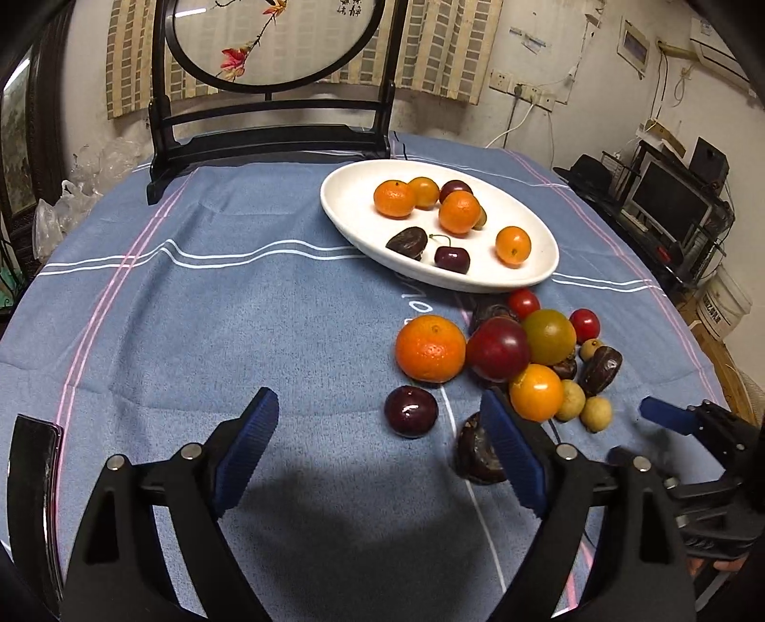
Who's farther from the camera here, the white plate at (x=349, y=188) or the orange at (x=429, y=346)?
white plate
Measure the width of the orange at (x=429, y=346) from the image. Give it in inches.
1.6
